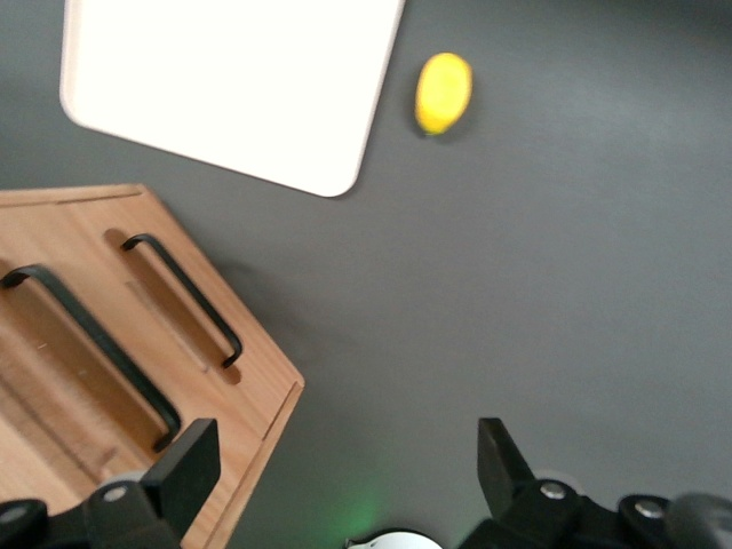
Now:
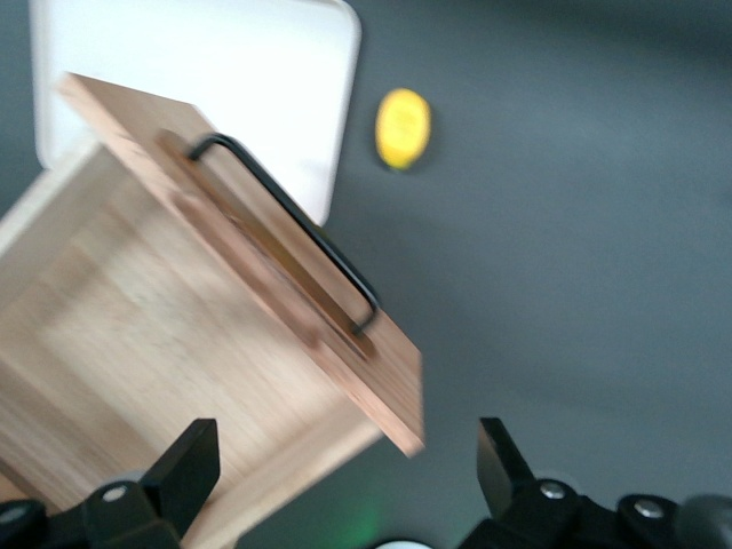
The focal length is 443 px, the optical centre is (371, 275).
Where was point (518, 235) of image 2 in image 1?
[549, 213]
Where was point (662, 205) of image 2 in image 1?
[697, 192]
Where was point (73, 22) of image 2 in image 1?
out of view
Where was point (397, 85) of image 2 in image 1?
[440, 49]
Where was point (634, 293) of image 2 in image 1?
[662, 281]
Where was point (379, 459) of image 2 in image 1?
[386, 443]
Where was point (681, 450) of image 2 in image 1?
[698, 449]
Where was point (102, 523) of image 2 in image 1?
on the gripper
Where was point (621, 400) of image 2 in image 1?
[641, 394]
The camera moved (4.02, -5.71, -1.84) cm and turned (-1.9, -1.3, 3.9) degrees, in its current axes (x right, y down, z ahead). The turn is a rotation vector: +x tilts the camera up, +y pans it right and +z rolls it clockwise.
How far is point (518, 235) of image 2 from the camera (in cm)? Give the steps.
Same point in image 1: (549, 213)
Lens distortion: small
With the camera's turn undone = (549, 213) rotated by (1.9, 1.3, -3.9) degrees = (557, 185)
Disparity in y = 185 - 235 = -50 px
Pixels from centre = 185 - 275 = -90 px
Depth = (focal length · move down - pixels from centre · move ahead) / disparity = (443 · (-5.71) - (-90) · (-1.84)) / (-50) = (-2529.53 - 165.6) / (-50) = -2695.13 / (-50) = 53.9 cm
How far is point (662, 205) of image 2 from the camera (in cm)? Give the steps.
Same point in image 1: (697, 192)
Lens distortion: small
With the camera's turn undone = (697, 192) rotated by (1.9, 1.3, -3.9) degrees = (708, 152)
Disparity in y = 152 - 205 = -53 px
Pixels from centre = 152 - 275 = -123 px
Depth = (focal length · move down - pixels from centre · move ahead) / disparity = (443 · (-5.71) - (-123) · (-1.84)) / (-53) = (-2529.53 - 226.32) / (-53) = -2755.85 / (-53) = 52.0 cm
